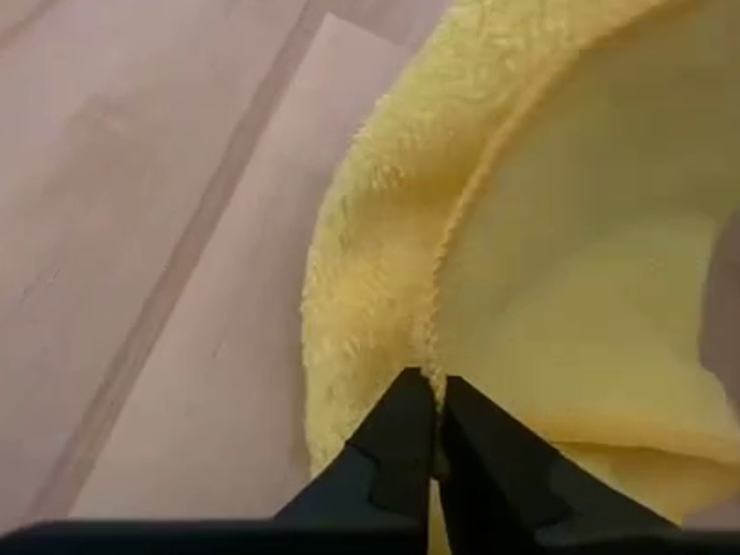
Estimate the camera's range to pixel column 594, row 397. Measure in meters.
Looks like 0.146 meters.
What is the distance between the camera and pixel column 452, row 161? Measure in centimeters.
Approximately 10.8 centimeters.
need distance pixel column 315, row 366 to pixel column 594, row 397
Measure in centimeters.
Around 7.1 centimeters.
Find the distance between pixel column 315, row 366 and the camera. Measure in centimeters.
I'd estimate 12.8 centimeters.
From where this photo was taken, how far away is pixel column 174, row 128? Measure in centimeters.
That's 15.8 centimeters.
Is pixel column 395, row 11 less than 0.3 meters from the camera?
Yes
